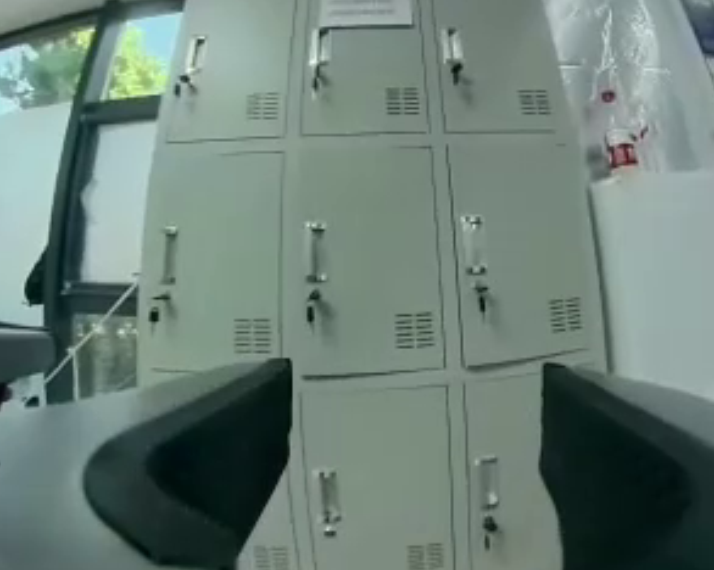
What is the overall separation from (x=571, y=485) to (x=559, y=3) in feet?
3.692

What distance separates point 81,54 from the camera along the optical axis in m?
1.540

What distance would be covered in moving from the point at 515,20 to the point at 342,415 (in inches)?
36.57

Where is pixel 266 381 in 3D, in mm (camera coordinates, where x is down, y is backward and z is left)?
(24, -95, 22)

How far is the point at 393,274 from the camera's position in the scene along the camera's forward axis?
2.218ft

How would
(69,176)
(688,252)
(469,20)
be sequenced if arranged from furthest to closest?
(69,176), (469,20), (688,252)

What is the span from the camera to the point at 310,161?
2.256 ft

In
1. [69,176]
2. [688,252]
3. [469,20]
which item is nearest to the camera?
[688,252]

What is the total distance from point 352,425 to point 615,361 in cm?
51.8

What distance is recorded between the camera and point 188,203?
70.4 cm

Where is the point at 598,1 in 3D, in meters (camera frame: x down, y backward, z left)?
(-0.793, -0.713, -0.701)

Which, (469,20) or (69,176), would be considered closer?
(469,20)

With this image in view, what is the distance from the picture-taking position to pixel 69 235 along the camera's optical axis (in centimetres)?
146.4

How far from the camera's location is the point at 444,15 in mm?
668

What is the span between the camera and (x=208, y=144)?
0.702 m

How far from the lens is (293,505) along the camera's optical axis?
27.03 inches

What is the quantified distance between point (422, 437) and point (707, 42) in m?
2.129

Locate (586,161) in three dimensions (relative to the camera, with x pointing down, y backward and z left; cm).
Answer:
(-25.2, -68.8, -50.9)

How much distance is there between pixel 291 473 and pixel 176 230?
1.650 feet

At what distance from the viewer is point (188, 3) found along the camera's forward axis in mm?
710

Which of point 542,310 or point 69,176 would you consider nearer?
point 542,310

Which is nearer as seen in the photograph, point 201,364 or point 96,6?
point 201,364

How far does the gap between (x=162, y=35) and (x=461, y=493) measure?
2197 millimetres
